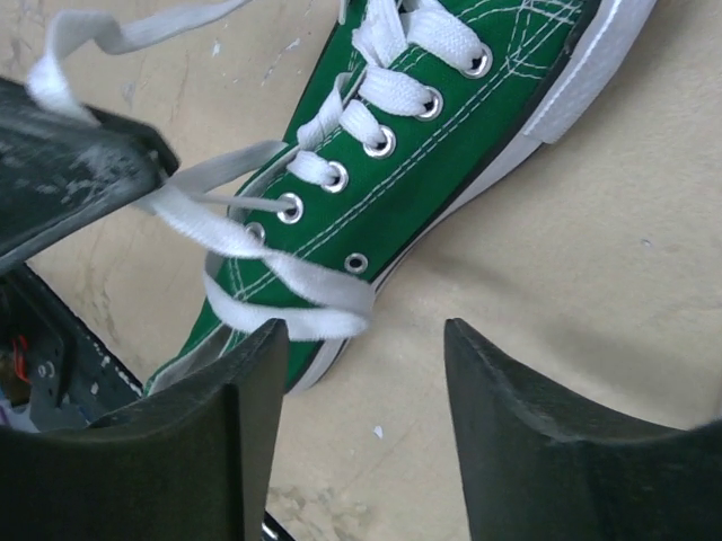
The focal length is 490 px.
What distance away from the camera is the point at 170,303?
1.007 ft

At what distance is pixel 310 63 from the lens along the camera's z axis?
0.223 m

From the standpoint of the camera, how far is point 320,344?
20.3cm

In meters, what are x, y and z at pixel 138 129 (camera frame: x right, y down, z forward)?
(-0.055, -0.035, 0.121)

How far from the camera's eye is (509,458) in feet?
0.266

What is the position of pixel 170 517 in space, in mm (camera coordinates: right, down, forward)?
(-25, 33, 65)

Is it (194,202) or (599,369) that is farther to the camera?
(599,369)

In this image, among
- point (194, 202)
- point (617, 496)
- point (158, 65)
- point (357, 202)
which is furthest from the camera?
point (158, 65)

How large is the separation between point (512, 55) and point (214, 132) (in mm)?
180

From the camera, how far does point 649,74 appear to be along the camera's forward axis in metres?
0.150

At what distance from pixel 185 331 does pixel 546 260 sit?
0.723 ft

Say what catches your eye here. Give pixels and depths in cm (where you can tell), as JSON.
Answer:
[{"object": "shoe", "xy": [413, 148], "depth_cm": 14.3}, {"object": "lace strand", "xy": [317, 325]}]

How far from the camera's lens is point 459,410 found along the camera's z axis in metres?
0.127

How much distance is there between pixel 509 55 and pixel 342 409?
172 millimetres

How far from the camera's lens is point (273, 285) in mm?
168

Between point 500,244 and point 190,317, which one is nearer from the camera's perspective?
point 500,244

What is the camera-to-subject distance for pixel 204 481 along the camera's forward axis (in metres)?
0.076

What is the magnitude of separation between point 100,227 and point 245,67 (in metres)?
0.173
